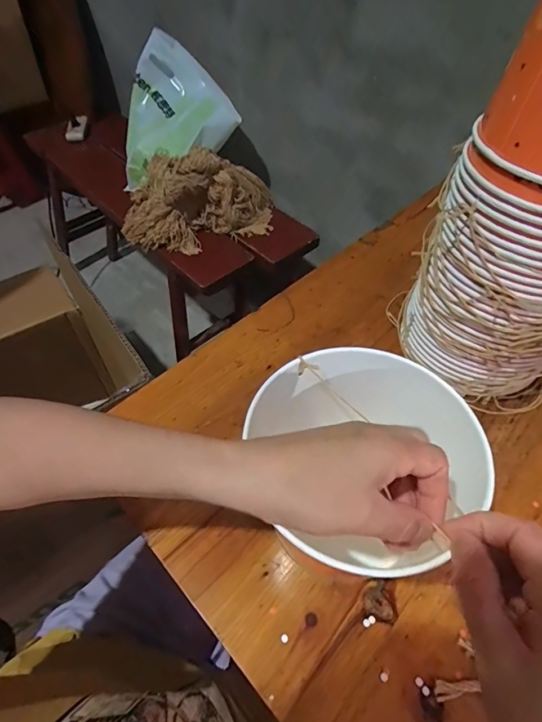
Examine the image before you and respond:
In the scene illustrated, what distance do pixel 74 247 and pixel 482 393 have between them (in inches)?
61.60

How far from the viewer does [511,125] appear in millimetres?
283

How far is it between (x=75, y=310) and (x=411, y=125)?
83.4 cm

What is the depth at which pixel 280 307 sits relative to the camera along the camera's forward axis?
1.737ft

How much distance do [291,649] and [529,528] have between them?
0.690 feet

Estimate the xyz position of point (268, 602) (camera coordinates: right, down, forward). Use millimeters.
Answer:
(-2, 201, 328)

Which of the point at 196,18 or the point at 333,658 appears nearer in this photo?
the point at 333,658

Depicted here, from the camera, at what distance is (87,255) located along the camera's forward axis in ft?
5.316

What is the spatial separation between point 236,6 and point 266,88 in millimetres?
190

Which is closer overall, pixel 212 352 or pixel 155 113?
pixel 212 352

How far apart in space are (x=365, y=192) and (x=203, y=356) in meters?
0.705

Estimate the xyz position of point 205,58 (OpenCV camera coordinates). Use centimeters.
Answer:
(-18.0, -83.1, 108.4)

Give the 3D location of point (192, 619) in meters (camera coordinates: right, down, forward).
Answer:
(-0.093, 0.310, 0.472)

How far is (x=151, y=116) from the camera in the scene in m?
0.988

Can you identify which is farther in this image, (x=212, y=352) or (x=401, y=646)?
(x=212, y=352)

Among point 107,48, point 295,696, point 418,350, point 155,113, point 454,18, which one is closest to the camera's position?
point 295,696

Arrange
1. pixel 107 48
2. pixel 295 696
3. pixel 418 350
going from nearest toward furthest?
pixel 295 696, pixel 418 350, pixel 107 48

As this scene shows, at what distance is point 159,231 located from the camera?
90.5cm

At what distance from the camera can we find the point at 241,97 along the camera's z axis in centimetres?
110.6

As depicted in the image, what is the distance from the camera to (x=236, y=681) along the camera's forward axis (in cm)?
44.0

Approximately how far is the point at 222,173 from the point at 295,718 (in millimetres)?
913

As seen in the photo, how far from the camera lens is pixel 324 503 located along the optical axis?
203mm

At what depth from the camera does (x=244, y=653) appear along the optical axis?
0.309m
